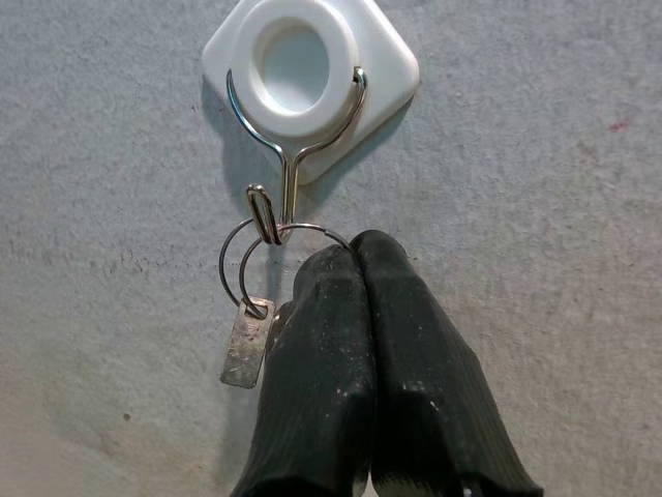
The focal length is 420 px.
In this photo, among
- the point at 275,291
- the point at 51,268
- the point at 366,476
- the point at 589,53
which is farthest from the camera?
the point at 51,268

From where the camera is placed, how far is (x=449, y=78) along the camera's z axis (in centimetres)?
9.6

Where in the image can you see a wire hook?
(269, 214)

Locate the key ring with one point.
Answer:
(248, 254)

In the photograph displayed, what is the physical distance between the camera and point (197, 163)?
0.407ft

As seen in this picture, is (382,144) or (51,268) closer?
(382,144)

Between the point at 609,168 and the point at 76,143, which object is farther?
the point at 76,143

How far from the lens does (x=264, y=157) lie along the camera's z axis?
115 mm

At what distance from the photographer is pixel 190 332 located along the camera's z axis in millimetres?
146

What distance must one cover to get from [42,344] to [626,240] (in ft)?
0.662

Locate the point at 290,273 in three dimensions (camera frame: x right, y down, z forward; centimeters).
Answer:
(-1.2, 0.9, 12.4)

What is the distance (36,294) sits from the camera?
0.535ft

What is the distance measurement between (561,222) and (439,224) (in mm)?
28

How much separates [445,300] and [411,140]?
0.141 ft

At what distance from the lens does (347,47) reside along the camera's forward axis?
0.093 metres

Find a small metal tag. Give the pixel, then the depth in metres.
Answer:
[246,342], 0.106 metres

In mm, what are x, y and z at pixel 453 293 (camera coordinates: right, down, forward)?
(32, 13, 111)

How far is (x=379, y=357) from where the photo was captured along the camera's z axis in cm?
6.2

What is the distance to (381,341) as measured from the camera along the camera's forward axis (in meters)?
0.063

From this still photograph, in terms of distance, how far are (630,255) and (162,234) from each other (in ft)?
0.427
